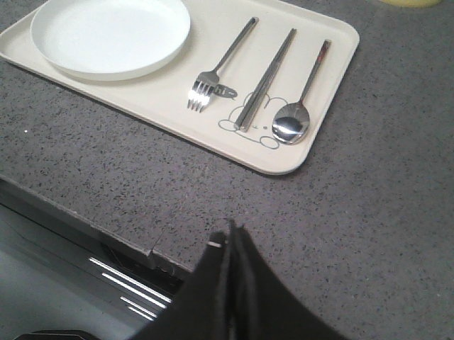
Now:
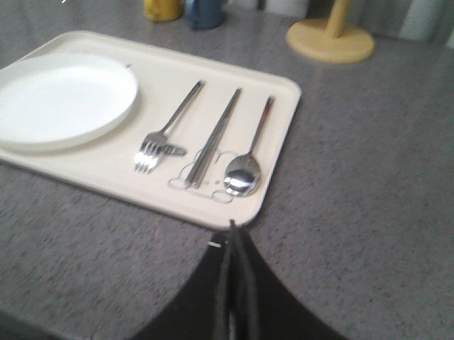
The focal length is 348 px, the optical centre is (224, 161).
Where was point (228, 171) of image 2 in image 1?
[276, 117]
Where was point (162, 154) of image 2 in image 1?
[213, 94]
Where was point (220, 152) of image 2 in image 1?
[270, 97]
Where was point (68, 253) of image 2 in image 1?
[129, 178]
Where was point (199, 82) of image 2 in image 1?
[252, 19]
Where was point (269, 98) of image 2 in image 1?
[325, 42]
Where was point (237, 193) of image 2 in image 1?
[285, 140]
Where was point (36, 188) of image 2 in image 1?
[99, 116]
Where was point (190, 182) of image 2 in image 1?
[239, 125]
